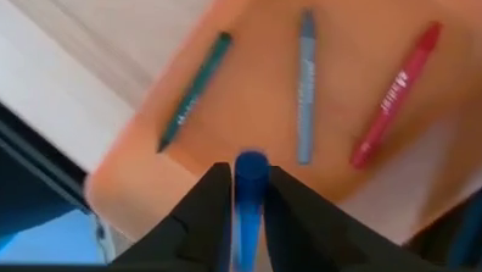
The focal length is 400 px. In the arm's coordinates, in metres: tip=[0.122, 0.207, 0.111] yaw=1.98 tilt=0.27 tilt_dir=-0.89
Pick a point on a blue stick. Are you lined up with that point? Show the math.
Blue stick: at (250, 212)
Going straight down, the gripper lands at: (287, 54)
Gap right in the image ~ 0.002 m
Gap up in the image ~ -0.004 m
Image right, in the arm's axes = (cos(yaw), sin(yaw)) = (cos(1.98), sin(1.98)) = (-0.398, 0.917)
Image up, in the arm's axes = (-sin(yaw), cos(yaw)) = (-0.917, -0.398)
Move = gap right * image right + gap up * image up = 0.002 * (-0.398, 0.917) + (-0.004) * (-0.917, -0.398) = (0.003, 0.003) m
Target = tip + move = (0.122, 0.207) + (0.003, 0.003) = (0.125, 0.210) m
Length of the move = sqrt(0.003**2 + 0.003**2) = 0.004 m
Lined up (within 0.02 m)? 0.004 < 0.02, so yes
